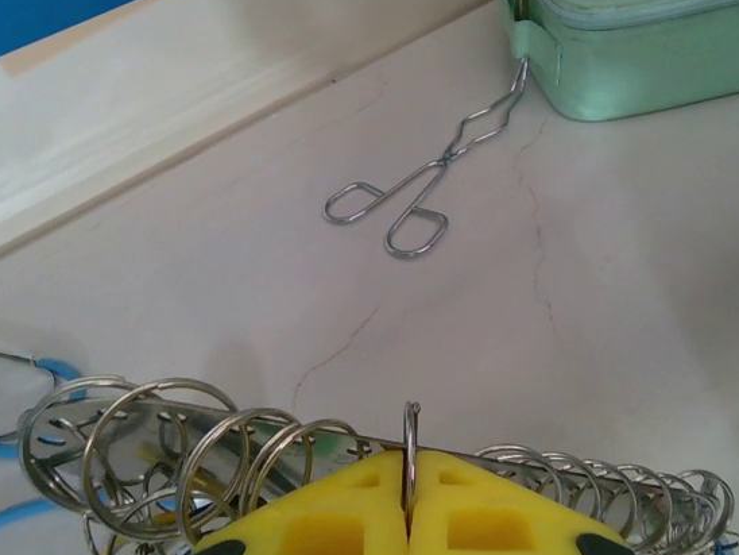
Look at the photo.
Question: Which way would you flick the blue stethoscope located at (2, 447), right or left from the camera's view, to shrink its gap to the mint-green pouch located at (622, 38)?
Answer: right

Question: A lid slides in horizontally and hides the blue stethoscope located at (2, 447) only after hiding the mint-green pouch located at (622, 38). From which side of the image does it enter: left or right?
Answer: right

